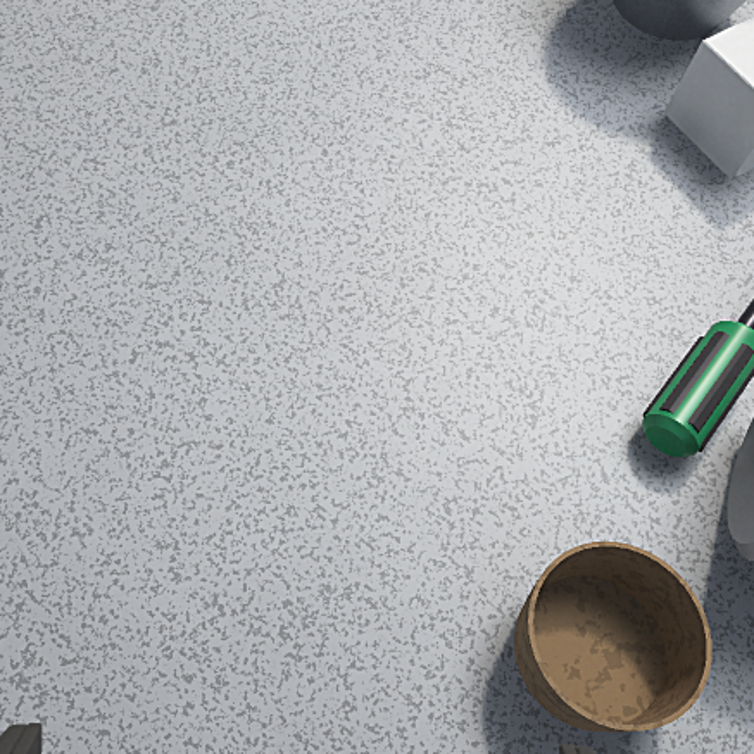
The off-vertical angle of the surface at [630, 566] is 5°.
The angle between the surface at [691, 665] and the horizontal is 85°.
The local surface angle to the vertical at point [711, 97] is 0°.
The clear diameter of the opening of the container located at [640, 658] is 5.1 cm.
